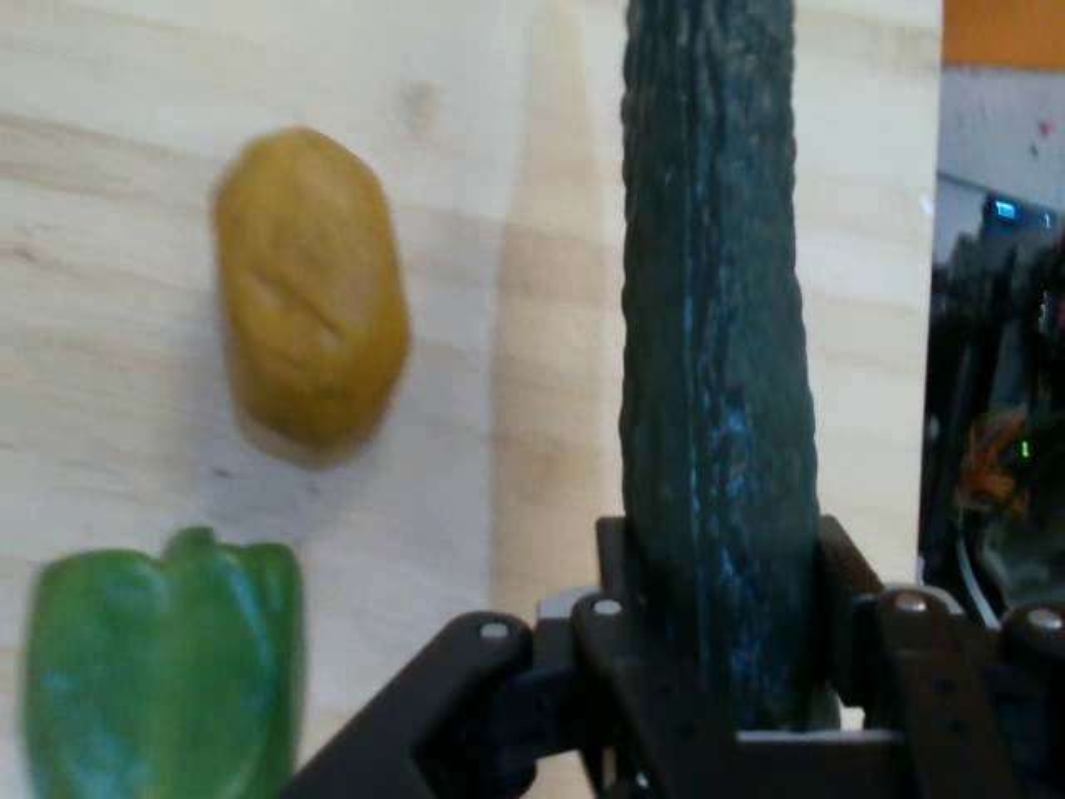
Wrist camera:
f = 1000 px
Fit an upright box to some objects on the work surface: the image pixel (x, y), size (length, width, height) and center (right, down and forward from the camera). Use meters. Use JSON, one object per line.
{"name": "yellow potato", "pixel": [315, 305], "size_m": [0.085, 0.049, 0.053], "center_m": [-0.064, -0.028, 0.303]}

